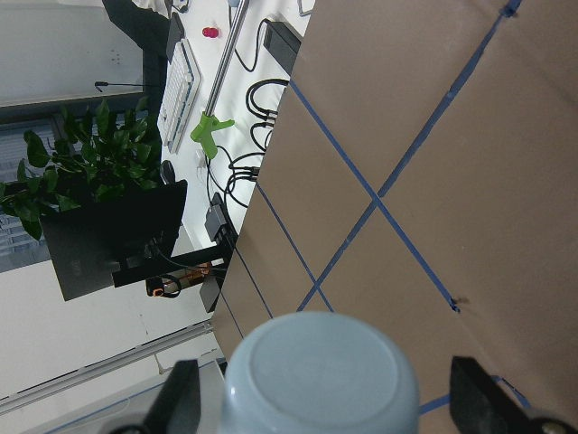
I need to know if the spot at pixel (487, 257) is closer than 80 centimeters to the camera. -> Yep
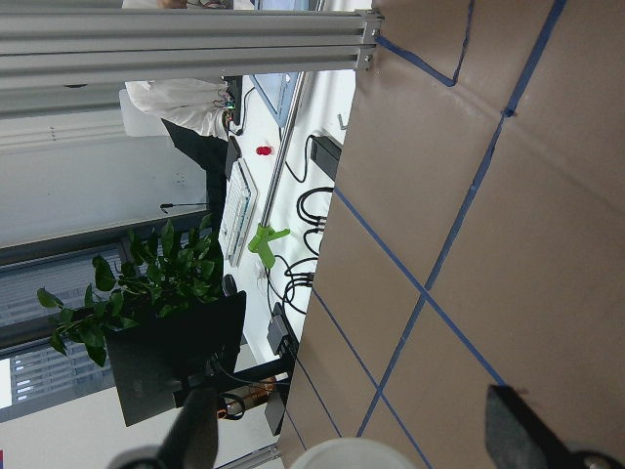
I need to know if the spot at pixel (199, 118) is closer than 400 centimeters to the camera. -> Yep
